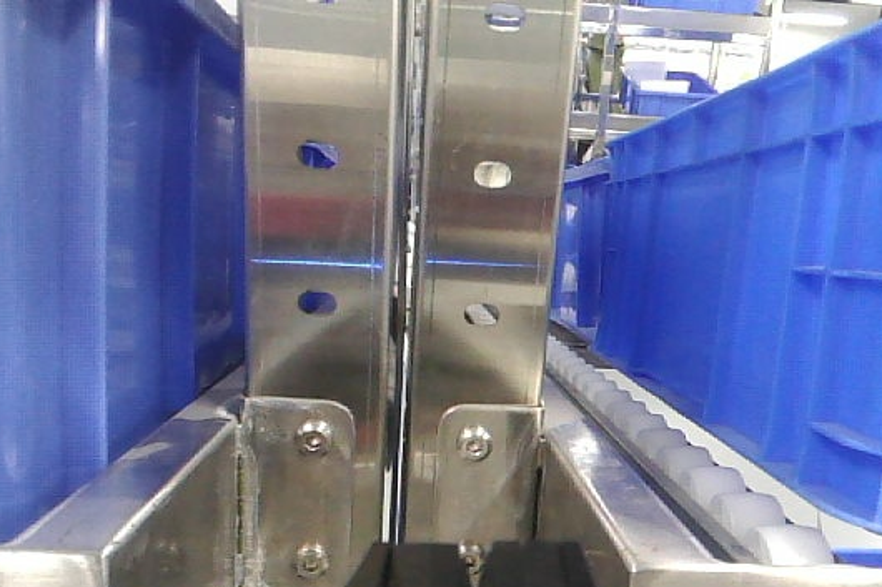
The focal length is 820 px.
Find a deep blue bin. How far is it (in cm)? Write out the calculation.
Position in the image: (806, 286)
Edges: (803, 60), (803, 493)
Apparent size = 493 - 60 = 433 px
True size ~ 16.3 cm
Depth = focal length * true size / apparent size = 820 * 16.3 / 433 = 30.9 cm
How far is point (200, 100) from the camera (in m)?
0.331
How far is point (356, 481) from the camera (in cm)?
29.9
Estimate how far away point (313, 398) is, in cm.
27.8
